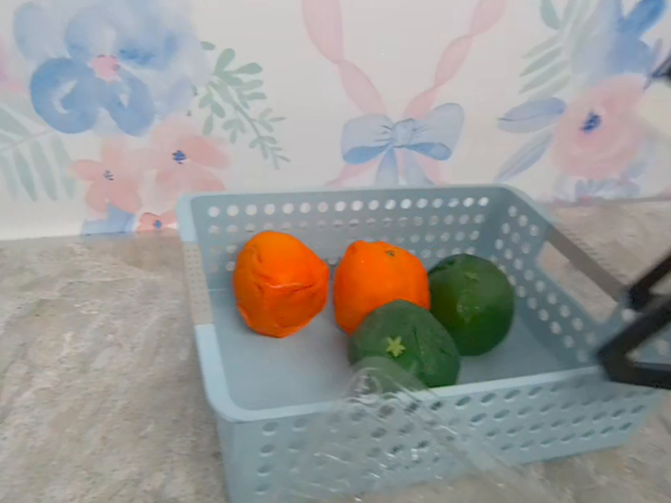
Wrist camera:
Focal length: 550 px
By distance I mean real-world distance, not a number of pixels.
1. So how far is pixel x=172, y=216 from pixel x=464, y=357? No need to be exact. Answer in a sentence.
The real-world distance between pixel x=172, y=216 and pixel x=464, y=357 is approximately 12 inches.
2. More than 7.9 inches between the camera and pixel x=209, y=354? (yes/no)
Yes.
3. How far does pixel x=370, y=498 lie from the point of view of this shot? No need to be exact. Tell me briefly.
Pixel x=370, y=498 has a depth from the camera of 13 inches.
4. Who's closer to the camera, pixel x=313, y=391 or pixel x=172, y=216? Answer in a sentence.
The nearer to the camera, of pixel x=313, y=391 and pixel x=172, y=216, is pixel x=313, y=391.
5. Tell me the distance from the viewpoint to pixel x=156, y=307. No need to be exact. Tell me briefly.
The camera sees pixel x=156, y=307 at a depth of 17 inches.
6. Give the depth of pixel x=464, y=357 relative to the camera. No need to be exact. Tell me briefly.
The camera depth at pixel x=464, y=357 is 17 inches.
